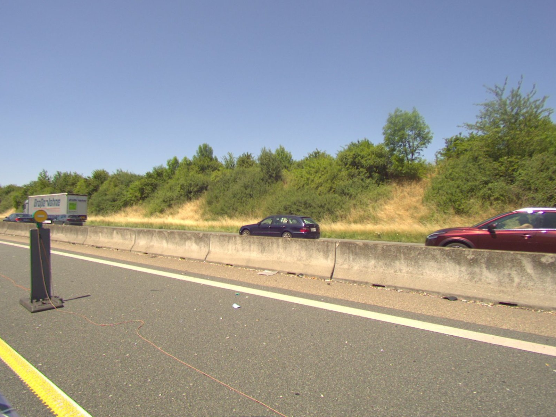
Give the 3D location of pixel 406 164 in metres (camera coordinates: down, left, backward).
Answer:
(-3.81, -11.22, -31.43)

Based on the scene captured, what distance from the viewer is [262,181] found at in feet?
135

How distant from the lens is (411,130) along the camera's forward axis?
32332mm

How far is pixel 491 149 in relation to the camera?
2663 cm

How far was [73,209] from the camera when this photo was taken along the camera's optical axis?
40.1m

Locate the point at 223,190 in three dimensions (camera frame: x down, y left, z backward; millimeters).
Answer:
(-2192, 6924, -43870)

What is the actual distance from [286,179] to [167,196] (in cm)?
1821

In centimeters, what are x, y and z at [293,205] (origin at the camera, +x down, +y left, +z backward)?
(-25, -146, -3289)

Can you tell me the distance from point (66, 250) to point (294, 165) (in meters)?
37.9

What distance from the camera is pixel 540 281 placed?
5436 mm

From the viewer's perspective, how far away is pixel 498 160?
27204mm

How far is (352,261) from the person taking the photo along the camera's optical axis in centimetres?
721

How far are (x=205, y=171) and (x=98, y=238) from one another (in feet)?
141

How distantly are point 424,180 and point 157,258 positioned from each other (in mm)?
27229

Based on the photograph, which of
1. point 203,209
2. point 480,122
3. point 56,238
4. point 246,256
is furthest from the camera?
point 203,209

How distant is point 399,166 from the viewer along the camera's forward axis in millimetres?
32614

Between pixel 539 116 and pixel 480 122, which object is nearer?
pixel 539 116

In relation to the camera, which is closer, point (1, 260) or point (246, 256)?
point (246, 256)

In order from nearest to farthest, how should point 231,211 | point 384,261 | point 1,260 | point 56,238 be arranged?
point 384,261 < point 1,260 < point 56,238 < point 231,211

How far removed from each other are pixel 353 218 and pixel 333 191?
4.67 m

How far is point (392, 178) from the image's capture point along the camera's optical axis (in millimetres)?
33988

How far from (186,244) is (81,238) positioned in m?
7.33

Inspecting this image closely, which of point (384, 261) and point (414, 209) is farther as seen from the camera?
point (414, 209)
